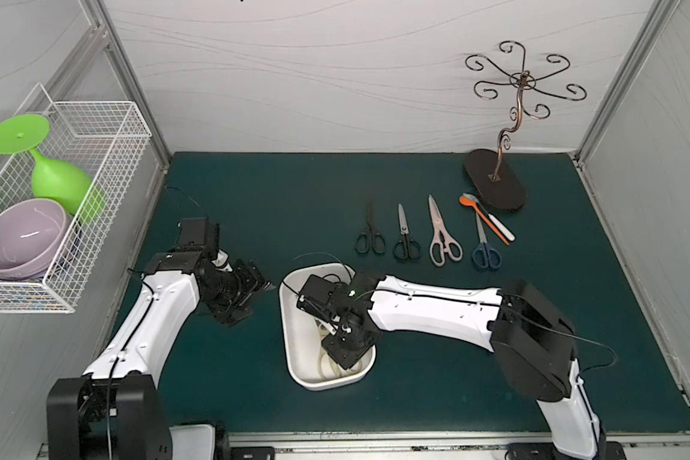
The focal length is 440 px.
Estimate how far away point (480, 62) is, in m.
0.958
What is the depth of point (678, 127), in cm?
91.2
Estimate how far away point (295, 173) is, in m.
1.208
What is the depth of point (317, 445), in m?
0.789
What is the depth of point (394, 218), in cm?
110.6
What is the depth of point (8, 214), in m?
0.620
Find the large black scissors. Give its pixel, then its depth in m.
(372, 240), 1.060 m
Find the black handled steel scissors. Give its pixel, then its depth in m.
(407, 248), 1.038 m
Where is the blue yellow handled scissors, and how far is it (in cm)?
(484, 255), 102.6 cm
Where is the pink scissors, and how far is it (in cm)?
(444, 246), 104.3 cm
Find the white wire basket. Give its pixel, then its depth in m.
(29, 224), 0.626 m
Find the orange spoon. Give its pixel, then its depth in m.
(463, 200), 1.139 m
